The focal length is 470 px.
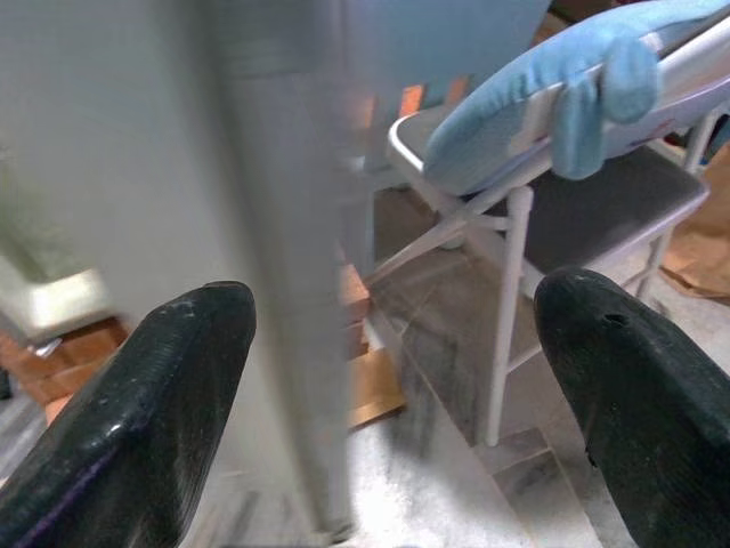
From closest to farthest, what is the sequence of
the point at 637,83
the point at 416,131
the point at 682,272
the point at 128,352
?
the point at 128,352 → the point at 637,83 → the point at 416,131 → the point at 682,272

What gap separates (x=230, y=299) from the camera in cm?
8.8

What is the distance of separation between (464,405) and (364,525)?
0.923 feet

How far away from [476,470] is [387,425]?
173 mm

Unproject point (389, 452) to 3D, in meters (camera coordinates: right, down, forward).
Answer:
(0.037, 0.319, 0.821)

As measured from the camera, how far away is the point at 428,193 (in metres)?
0.677

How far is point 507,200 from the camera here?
0.553m

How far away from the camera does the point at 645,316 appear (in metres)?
0.072

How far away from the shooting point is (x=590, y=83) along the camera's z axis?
1.260 ft

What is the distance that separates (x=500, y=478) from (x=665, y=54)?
2.245 feet

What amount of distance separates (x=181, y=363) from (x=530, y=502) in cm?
85.7

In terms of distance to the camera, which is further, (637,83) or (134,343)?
(637,83)

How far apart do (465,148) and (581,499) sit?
0.639 m

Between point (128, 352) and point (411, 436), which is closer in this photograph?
point (128, 352)

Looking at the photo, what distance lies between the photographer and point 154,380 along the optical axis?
0.061m

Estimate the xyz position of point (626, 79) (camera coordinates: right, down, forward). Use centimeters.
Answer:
(20.3, -15.1, 36.2)

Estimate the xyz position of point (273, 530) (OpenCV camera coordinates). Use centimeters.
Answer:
(-15.2, 41.1, 73.7)

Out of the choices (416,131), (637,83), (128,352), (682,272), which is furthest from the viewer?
(682,272)

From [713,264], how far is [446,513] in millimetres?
809

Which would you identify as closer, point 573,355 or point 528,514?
point 573,355

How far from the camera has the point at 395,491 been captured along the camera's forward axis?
0.779m

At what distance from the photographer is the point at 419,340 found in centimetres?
97.1

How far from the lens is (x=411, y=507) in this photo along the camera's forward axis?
2.505 ft
